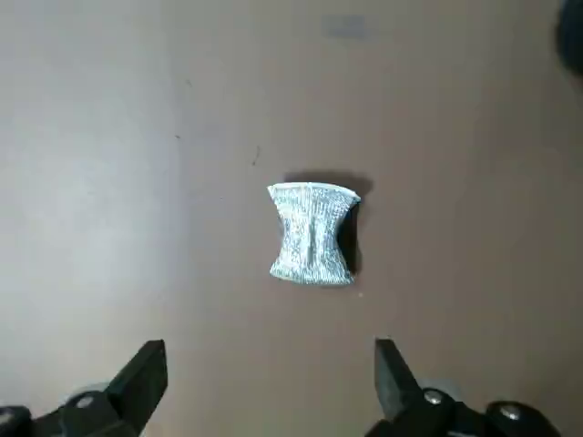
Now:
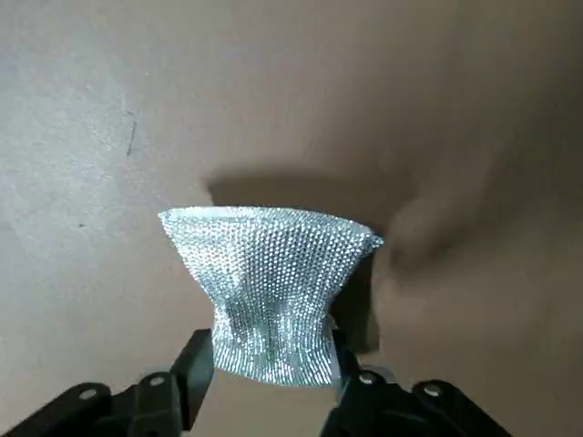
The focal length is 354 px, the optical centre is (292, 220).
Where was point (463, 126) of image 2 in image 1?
[389, 154]
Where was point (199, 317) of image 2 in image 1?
[270, 252]
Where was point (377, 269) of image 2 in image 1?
[359, 223]
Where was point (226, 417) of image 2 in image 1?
[275, 328]
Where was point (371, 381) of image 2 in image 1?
on the gripper
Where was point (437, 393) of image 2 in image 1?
on the gripper
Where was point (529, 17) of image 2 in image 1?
[405, 117]
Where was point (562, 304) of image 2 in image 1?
[445, 238]
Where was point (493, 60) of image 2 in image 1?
[396, 130]
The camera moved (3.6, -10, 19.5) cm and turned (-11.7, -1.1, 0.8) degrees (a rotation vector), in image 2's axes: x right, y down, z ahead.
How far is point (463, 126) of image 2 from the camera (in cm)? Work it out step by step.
In image 1: (389, 154)
Lens distortion: small
Without the rotation = (389, 154) rotated by (11.7, 1.1, -0.8) degrees = (401, 73)
Disparity in x = 401 - 463 = -62 px
Pixels from centre = 401 - 292 = 109 px
Depth = (focal length * move right - pixels from centre * move ahead) / disparity = (354 * 3.6 - 109 * 19.5) / (-62) = (1274.4 - 2125.5) / (-62) = -851.1 / (-62) = 13.7 cm
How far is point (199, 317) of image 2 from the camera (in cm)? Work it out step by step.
In image 1: (270, 252)
Lens distortion: small
Without the rotation = (270, 252) rotated by (11.7, 1.1, -0.8) degrees = (277, 180)
Disparity in y = 180 - 317 = -137 px
Pixels from centre = 180 - 220 = -40 px
Depth = (focal length * move down - pixels from centre * move ahead) / disparity = (354 * (-10) - (-40) * 19.5) / (-137) = (-3540 - (-780)) / (-137) = -2760 / (-137) = 20.1 cm
